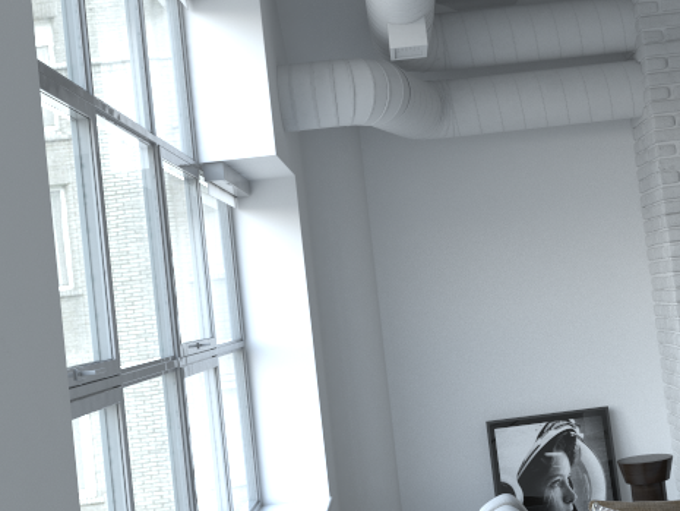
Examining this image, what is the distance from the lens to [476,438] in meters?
7.21

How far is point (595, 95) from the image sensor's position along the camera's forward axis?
22.2 ft

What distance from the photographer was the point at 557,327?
7.21 meters

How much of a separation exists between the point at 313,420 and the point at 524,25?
233 centimetres

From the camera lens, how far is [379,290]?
23.8ft

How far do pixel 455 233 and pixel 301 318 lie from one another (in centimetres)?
127

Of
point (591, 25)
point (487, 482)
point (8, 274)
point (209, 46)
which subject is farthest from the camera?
point (487, 482)

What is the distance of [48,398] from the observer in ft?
5.69

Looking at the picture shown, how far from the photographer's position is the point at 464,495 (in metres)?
7.21

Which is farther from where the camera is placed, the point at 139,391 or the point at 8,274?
the point at 139,391

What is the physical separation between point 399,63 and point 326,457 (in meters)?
2.01

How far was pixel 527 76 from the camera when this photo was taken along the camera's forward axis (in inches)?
269

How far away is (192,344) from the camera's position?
15.9 feet

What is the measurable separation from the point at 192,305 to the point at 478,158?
15.0m

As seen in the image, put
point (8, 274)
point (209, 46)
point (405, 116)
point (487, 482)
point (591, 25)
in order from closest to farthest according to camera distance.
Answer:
point (8, 274) → point (209, 46) → point (405, 116) → point (591, 25) → point (487, 482)

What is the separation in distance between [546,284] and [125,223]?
15714mm

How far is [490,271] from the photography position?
23.8 ft

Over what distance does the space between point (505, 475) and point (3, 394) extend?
5798 millimetres

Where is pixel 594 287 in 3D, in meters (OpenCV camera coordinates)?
(1.43, 0.18, 7.21)

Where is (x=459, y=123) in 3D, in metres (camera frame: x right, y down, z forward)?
(0.63, -0.70, 6.83)

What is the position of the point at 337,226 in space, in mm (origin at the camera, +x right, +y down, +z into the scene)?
(-12, -158, 7037)

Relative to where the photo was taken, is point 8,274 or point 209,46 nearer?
point 8,274

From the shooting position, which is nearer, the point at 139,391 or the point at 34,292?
the point at 34,292
